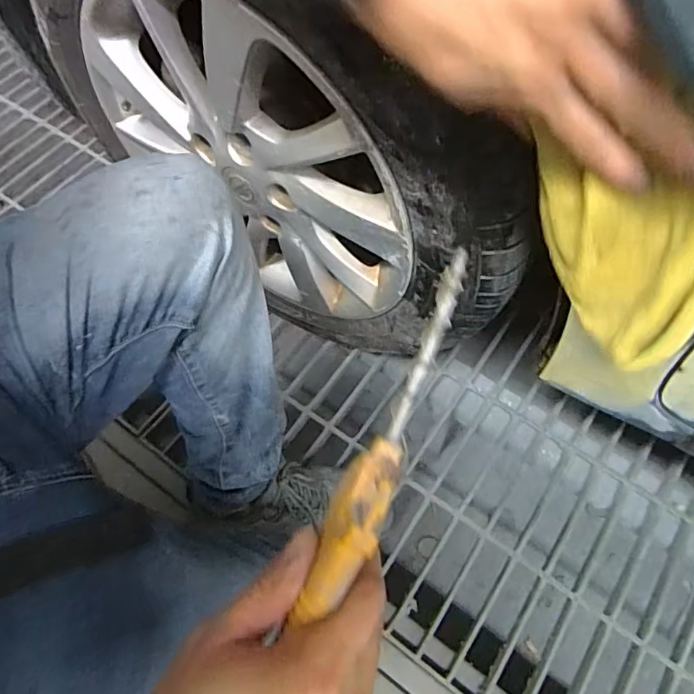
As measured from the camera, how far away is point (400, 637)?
63.3cm

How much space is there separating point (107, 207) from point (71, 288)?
0.205 ft

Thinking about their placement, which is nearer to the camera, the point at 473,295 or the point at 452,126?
the point at 452,126

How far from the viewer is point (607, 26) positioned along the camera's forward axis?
20.6 cm

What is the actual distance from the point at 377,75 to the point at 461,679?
0.654 metres

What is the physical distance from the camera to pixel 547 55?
221 mm

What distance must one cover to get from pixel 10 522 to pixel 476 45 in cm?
42.5

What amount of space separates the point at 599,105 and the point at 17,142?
3.628ft

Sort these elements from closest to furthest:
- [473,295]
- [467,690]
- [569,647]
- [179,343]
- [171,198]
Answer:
[171,198]
[179,343]
[473,295]
[467,690]
[569,647]

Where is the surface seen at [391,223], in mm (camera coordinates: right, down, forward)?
(42, -117, 488)

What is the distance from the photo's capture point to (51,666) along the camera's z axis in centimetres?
35.3

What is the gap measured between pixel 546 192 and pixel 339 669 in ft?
0.902

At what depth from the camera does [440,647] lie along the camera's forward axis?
2.099 ft

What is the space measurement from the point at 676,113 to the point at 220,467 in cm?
47.0

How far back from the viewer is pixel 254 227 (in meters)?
0.645

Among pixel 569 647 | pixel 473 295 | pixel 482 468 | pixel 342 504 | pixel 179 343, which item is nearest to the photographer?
pixel 342 504

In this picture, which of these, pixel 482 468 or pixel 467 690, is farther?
pixel 482 468

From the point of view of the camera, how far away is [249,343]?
0.479 metres

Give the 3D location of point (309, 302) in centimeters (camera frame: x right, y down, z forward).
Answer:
(-5.4, -6.3, 72.9)

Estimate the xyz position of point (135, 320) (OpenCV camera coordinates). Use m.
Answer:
(-0.158, -0.020, 0.384)

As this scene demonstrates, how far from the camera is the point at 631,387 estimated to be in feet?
1.552

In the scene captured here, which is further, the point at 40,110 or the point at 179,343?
the point at 40,110

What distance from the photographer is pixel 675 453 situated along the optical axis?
0.726m
